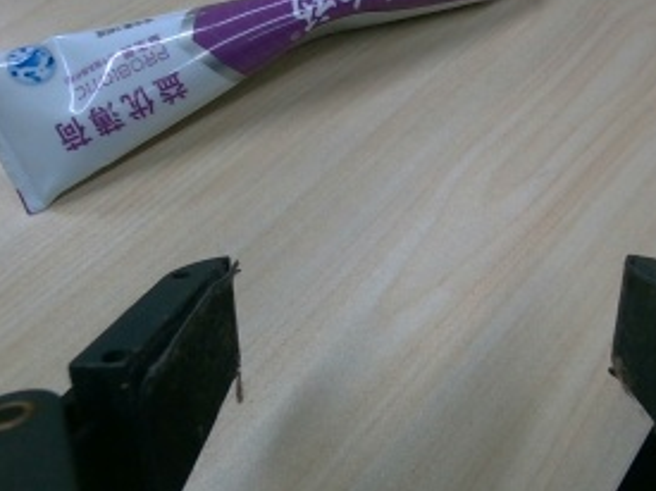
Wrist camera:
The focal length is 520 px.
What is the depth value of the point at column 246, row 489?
The depth is 0.117 m.
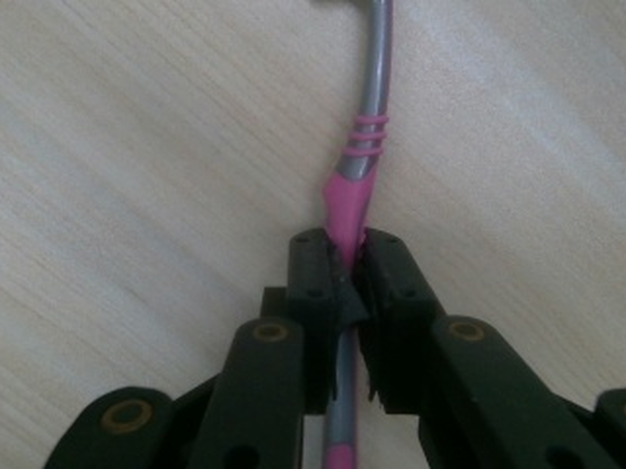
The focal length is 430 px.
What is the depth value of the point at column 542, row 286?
The depth is 0.117 m.
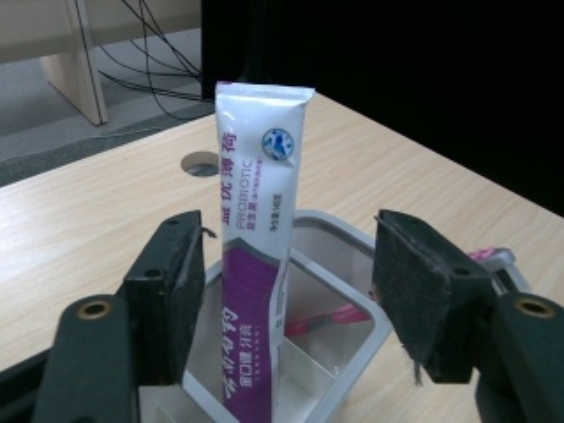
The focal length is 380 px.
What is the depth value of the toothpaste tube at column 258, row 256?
The depth is 0.160 m.
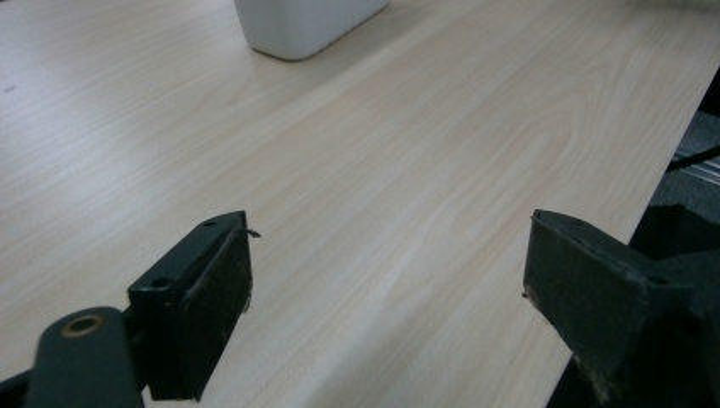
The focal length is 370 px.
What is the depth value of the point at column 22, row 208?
The depth is 0.195 m.
